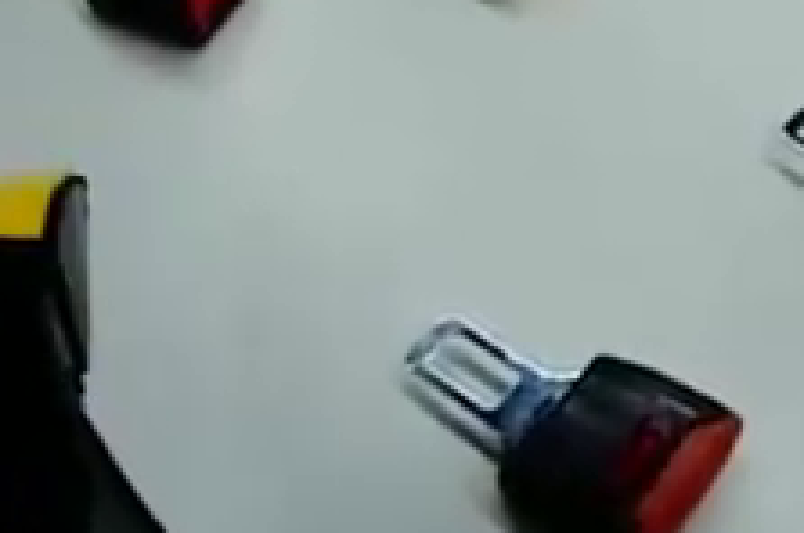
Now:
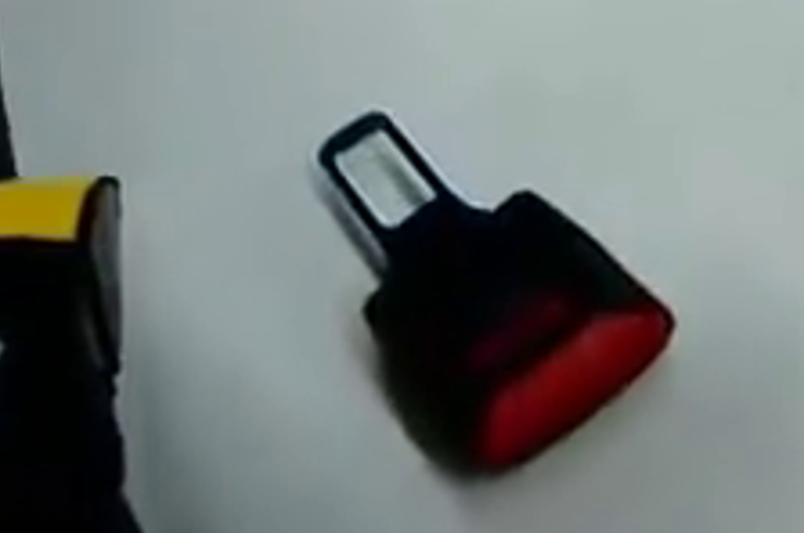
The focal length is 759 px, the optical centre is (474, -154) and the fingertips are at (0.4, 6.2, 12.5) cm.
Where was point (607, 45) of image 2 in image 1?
[611, 228]
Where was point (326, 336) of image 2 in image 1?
[455, 505]
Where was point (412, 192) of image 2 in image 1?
[500, 378]
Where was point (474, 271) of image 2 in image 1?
[584, 424]
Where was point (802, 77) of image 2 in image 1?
[768, 225]
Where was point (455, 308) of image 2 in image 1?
[574, 457]
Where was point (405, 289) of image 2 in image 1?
[522, 454]
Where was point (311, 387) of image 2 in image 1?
out of view
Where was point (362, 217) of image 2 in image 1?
[463, 406]
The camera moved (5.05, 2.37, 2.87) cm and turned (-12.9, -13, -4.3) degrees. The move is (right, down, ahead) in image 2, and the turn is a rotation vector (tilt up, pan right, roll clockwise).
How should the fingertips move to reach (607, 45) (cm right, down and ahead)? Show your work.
Same point in image 1: (611, 228)
Lens distortion: large, but it mostly cancels out here
With the camera's turn undone = (611, 228) rotated by (12.9, 13, 4.3) degrees = (757, 64)
Shift in x = 757 - 607 = 150 px
Pixels from centre = 757 - 474 = 283 px
Depth = (focal length × move right - pixels from centre × move ahead) / shift = (759 × 5.05 - 283 × 2.87) / 150 = (3832.95 - 812.21) / 150 = 3020.74 / 150 = 20.1 cm
Right of the camera ≈ 3.6 cm
Down from the camera ≈ 5.4 cm
Offset = (right, down, depth) - fingertips = (3.6, 5.4, 20.1) - (0.4, 6.2, 12.5) = (3.2, -0.8, 7.6) cm
Is that point where the fingertips would close? no
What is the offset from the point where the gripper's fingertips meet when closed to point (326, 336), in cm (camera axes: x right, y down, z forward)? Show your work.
Same point in image 1: (455, 505)
Lens distortion: large, but it mostly cancels out here
With the camera's turn undone = (455, 505) rotated by (12.9, 13, 4.3) degrees = (582, 260)
Shift in x = 582 - 326 = 256 px
Pixels from centre = 582 - 474 = 108 px
Depth = (focal length × move right - pixels from centre × move ahead) / shift = (759 × 5.05 - 108 × 2.87) / 256 = (3832.95 - 309.96) / 256 = 3522.99 / 256 = 13.8 cm
Right of the camera ≈ -3.2 cm
Down from the camera ≈ 10.7 cm
Offset = (right, down, depth) - fingertips = (-3.2, 10.7, 13.8) - (0.4, 6.2, 12.5) = (-3.6, 4.5, 1.3) cm
Is that point where the fingertips would close? no
